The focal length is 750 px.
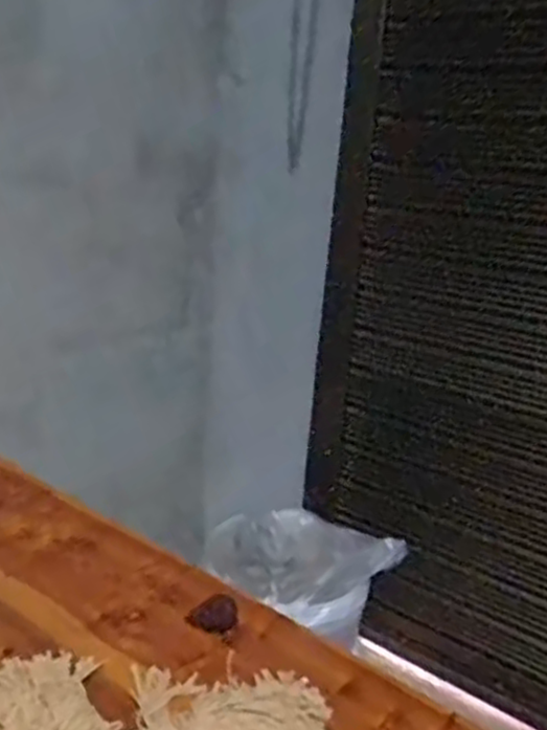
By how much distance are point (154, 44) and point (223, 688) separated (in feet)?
2.922

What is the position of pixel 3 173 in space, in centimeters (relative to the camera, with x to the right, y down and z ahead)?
(-35.3, -25.0, 95.7)

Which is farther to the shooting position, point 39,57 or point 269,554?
point 269,554

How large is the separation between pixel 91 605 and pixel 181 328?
2.266 ft

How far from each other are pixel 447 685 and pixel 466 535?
35.5 centimetres

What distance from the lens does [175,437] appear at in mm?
1371

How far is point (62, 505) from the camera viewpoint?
84.0 centimetres

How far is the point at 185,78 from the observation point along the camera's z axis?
113.7 cm

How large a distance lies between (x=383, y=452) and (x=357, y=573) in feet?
0.872

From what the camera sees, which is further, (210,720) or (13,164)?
(13,164)

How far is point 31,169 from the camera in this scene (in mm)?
1012

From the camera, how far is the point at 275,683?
1.949 ft

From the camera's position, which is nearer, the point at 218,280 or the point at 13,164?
the point at 13,164

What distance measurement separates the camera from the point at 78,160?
1.074m

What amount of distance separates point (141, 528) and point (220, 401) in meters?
0.289

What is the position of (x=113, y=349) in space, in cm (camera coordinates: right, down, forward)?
(-26.4, -2.6, 122.1)

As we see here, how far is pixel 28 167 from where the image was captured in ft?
3.307

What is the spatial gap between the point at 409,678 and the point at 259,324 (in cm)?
79.5

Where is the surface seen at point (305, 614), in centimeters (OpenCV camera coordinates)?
(5.2, 41.2, 126.1)

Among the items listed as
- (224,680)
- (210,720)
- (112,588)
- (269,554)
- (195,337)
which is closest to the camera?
(210,720)

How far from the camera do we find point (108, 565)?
74.4cm

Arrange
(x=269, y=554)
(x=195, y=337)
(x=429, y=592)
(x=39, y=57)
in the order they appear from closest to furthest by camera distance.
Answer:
(x=39, y=57) → (x=269, y=554) → (x=195, y=337) → (x=429, y=592)

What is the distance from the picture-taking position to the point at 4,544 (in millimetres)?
762
